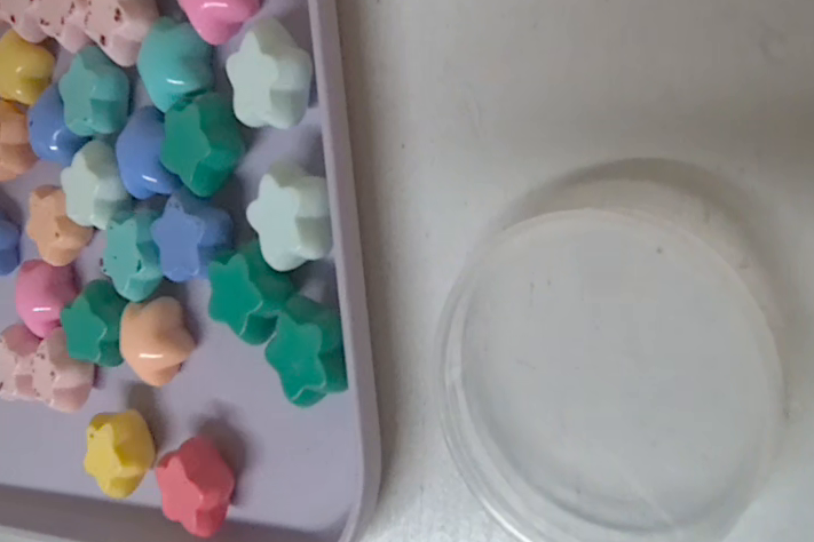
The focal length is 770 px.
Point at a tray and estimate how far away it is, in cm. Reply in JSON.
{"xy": [336, 523], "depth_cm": 19.5}
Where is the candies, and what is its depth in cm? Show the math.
Location: (145, 140)
Opposite edges: (134, 112), (153, 196)
Size in pixels = sqrt((153 - 134)**2 + (196 - 112)**2) = 86 px
Real size ~ 2.3 cm
Distance from the camera = focal length * real size / size in pixels = 770 * 2.3 / 86 = 20.6 cm
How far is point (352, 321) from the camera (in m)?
0.177
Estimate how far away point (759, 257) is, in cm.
13.7
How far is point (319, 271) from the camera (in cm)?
19.1
